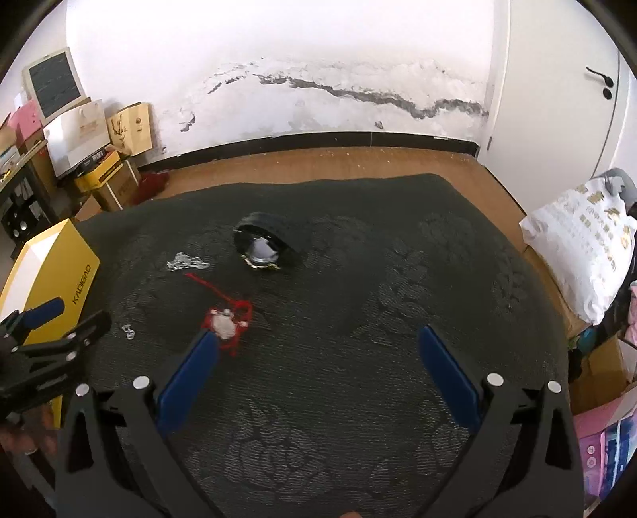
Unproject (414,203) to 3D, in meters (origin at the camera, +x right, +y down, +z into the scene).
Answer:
(0.145, -0.088, 0.349)

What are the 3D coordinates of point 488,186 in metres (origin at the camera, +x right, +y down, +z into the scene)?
(1.014, -0.447, 1.166)

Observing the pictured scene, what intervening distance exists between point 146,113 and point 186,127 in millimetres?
315

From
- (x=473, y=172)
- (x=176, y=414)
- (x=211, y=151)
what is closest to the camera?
(x=176, y=414)

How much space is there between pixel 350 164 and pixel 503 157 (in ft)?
3.256

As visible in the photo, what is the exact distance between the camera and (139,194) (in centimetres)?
119.4

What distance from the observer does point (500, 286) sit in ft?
0.798

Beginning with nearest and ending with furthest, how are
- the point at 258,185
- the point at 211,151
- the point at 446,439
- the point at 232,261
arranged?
the point at 446,439 < the point at 232,261 < the point at 258,185 < the point at 211,151

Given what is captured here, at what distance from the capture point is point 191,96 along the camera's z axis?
3.563ft

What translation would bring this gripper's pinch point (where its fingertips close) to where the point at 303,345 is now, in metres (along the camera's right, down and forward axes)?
(-0.017, 0.043, 0.090)

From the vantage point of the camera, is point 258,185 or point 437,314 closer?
point 437,314

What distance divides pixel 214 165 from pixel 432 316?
1.576 metres

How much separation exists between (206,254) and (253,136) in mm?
1346

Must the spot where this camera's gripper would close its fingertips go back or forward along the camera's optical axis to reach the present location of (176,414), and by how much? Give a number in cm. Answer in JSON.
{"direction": "back", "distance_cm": 6.6}

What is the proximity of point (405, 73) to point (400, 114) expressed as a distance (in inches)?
11.12

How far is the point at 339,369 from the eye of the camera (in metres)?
0.203

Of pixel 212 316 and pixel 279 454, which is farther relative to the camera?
pixel 212 316

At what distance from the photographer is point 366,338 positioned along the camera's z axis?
0.221 metres

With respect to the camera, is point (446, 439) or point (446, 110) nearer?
point (446, 439)

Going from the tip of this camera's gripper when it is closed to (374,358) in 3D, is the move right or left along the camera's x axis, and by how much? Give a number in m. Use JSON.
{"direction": "right", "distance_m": 0.049}

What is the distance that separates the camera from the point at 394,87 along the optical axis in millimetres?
1126

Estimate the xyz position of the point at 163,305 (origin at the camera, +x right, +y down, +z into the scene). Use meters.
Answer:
(-0.190, 0.055, 0.249)

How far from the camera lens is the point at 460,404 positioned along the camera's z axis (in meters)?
0.066

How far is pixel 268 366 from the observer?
20.6 cm

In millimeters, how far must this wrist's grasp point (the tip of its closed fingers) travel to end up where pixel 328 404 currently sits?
101

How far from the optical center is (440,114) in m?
1.231

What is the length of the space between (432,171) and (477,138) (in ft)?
1.962
